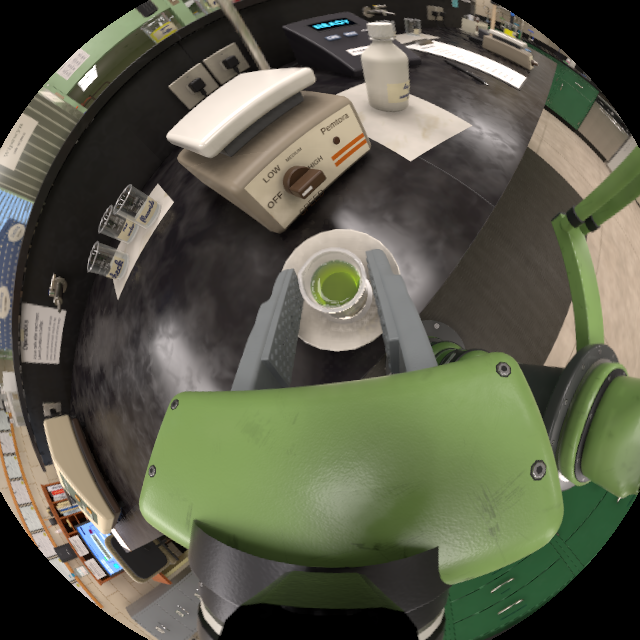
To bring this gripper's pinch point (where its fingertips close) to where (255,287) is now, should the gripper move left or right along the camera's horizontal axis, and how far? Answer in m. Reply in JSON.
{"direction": "left", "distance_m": 0.068}

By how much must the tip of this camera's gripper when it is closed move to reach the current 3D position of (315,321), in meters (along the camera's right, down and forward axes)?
(-0.012, 0.037, 0.019)

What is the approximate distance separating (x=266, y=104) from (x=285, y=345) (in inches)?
6.99

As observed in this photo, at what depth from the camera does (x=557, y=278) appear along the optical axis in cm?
77.4

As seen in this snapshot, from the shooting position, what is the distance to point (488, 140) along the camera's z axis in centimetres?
14.5

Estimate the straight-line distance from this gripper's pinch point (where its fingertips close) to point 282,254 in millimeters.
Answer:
68

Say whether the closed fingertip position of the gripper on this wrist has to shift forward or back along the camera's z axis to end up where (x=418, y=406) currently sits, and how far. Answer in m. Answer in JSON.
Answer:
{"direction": "back", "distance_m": 0.103}

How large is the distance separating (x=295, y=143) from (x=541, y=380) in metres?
0.363

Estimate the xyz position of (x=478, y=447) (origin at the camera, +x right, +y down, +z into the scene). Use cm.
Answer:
(2.9, 2.4, 2.8)

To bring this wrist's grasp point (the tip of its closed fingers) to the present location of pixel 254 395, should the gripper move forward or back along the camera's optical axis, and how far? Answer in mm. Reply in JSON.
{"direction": "back", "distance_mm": 87}

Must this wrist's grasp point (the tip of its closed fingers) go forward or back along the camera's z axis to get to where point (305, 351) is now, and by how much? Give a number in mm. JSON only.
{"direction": "forward", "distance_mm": 32}

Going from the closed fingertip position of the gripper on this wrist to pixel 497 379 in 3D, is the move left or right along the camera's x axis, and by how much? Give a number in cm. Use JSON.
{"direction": "right", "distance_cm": 3.0}

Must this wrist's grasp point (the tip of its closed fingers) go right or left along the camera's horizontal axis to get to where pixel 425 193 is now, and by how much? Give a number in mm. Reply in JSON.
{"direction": "right", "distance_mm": 88}

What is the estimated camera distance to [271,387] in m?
0.085

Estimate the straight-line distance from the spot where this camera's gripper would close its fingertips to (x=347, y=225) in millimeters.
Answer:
60

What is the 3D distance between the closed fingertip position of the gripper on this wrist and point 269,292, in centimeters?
7.1

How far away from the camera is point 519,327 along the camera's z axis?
0.847m

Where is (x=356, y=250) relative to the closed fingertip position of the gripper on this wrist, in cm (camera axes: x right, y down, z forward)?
(1.8, -1.5, 1.1)

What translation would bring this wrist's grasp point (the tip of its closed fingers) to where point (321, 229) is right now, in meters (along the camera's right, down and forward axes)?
(-0.007, -0.044, 0.041)

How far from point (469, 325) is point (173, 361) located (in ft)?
3.874
